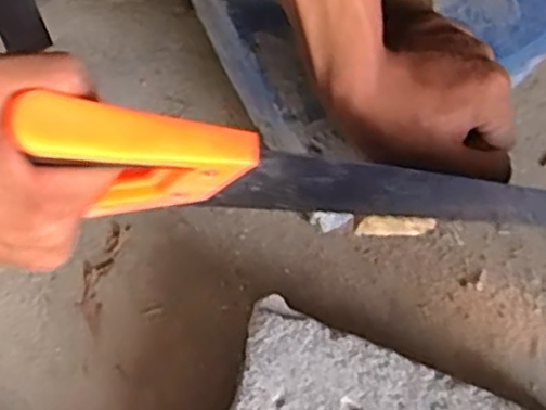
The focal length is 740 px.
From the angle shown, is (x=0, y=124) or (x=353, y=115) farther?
(x=353, y=115)

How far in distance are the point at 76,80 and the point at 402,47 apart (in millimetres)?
197

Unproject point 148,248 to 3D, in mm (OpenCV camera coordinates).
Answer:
(-89, 31, 522)

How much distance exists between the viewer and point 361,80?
1.259 feet

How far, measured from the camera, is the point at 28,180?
27.0 cm

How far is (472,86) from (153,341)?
0.870ft

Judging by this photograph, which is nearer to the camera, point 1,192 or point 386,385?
point 1,192

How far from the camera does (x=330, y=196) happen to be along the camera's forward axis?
37.5 cm

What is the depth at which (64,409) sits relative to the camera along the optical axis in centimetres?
48.7

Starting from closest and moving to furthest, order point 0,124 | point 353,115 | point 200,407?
point 0,124 → point 353,115 → point 200,407

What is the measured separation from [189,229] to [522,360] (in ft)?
0.804

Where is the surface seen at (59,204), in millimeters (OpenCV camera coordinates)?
(-81, 0, 277)

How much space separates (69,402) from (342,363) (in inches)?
7.52

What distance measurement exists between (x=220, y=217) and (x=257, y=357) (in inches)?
5.18

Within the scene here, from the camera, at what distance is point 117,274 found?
1.691 feet

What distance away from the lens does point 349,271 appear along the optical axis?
1.717 feet

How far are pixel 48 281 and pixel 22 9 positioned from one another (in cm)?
21.0

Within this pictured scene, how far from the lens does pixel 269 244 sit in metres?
0.526

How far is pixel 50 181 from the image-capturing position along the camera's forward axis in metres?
0.275

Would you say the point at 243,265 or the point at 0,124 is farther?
the point at 243,265

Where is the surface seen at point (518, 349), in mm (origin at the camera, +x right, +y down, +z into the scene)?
(165, 98, 508)

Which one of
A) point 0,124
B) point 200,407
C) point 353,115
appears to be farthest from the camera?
point 200,407

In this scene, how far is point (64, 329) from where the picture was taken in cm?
50.4
